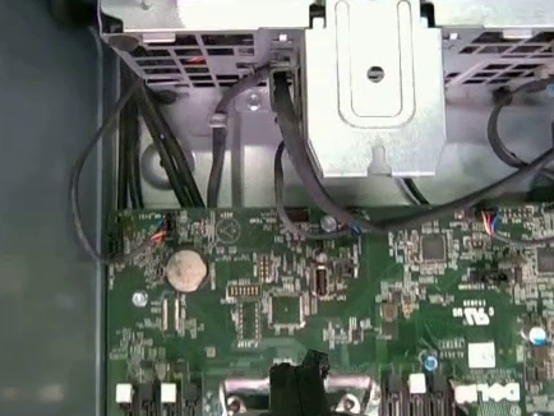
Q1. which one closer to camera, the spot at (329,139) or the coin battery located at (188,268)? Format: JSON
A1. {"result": "spot at (329,139)"}

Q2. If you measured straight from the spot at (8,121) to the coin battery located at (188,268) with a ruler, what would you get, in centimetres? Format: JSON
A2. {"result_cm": 11.7}

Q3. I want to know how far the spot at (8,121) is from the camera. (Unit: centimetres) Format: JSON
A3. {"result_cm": 15.5}

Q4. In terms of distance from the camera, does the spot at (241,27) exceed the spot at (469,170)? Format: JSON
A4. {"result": false}

